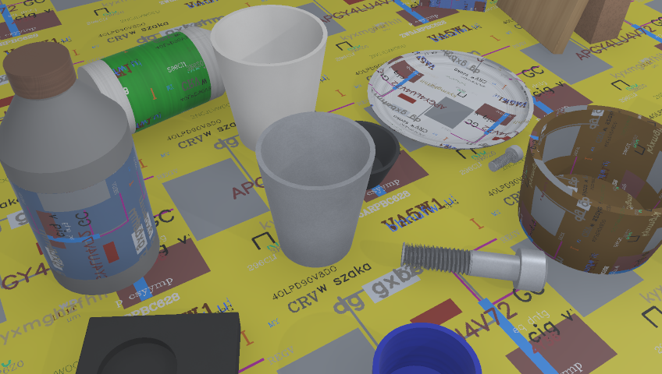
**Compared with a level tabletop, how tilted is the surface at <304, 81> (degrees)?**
82°.

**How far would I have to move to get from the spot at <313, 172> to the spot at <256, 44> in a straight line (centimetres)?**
12 centimeters.

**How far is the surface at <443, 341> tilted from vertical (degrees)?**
2°.

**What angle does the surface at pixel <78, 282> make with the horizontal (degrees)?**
89°.

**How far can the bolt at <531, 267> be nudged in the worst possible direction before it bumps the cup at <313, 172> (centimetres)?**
3 centimeters.

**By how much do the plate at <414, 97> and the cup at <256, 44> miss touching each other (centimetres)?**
5 centimeters.

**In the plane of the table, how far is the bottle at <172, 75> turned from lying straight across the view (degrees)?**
39°.

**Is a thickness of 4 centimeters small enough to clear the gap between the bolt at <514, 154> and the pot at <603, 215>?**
No.

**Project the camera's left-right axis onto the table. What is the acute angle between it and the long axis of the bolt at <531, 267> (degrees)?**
8°.

